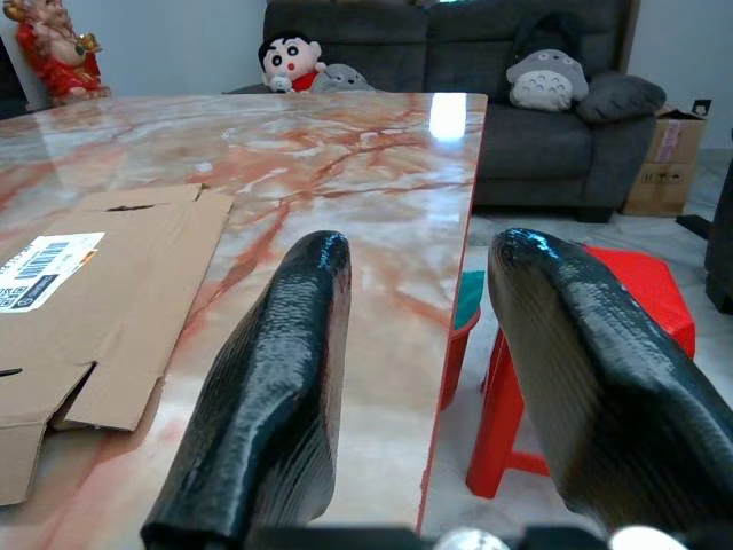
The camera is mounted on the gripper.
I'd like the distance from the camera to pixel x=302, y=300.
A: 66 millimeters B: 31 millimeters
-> A
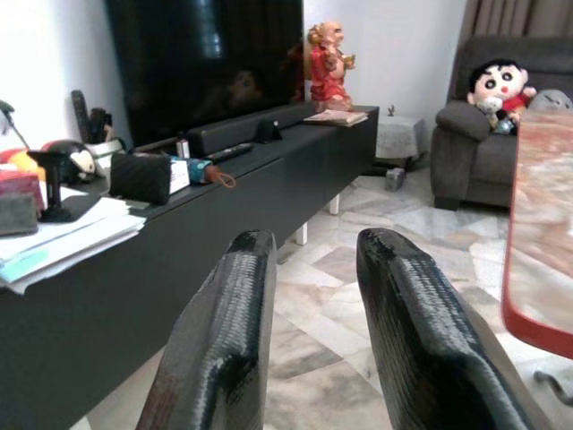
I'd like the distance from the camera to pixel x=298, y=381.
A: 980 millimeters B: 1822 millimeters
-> A
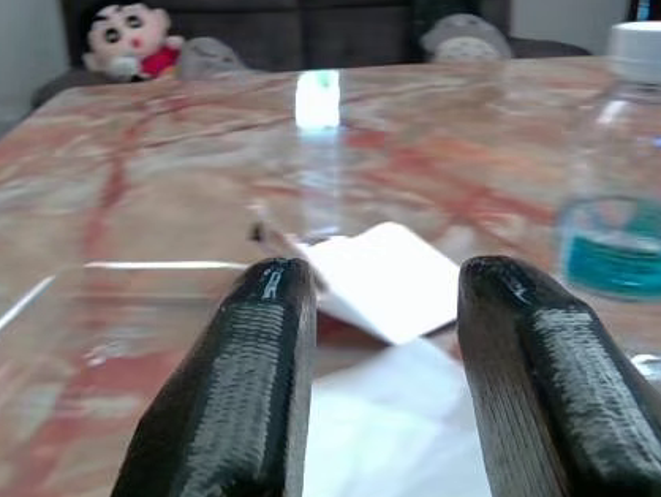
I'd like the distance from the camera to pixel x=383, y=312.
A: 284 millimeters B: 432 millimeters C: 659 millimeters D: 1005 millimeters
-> A
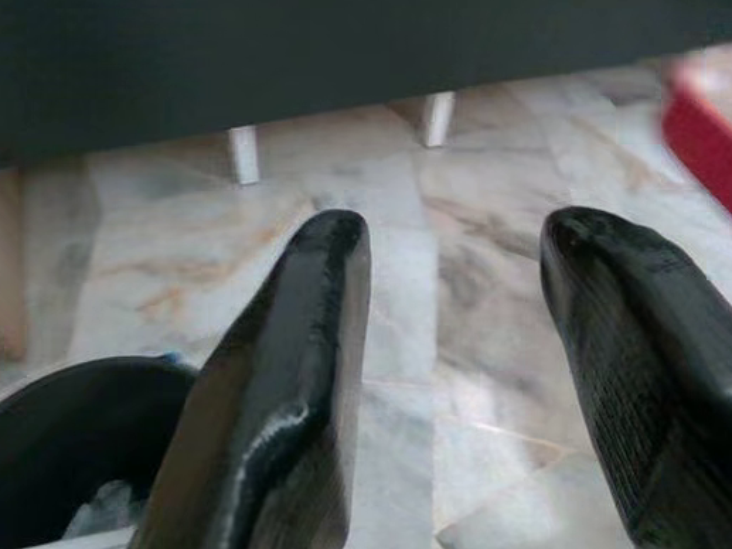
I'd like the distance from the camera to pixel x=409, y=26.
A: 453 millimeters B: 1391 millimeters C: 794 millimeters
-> C
